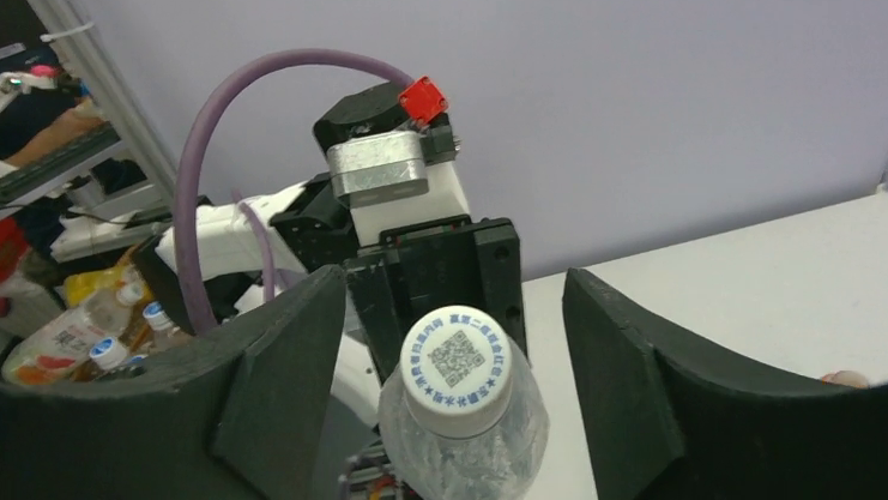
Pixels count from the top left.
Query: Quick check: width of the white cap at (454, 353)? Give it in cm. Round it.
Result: That'd be about 3 cm.
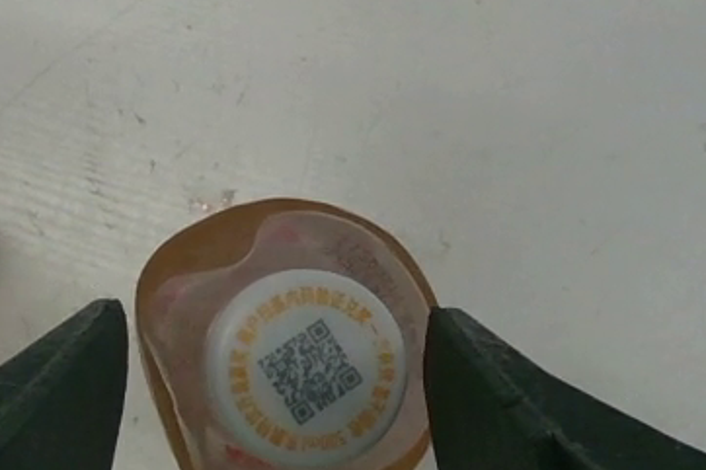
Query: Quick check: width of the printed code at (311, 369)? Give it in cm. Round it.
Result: That'd be about 1 cm.
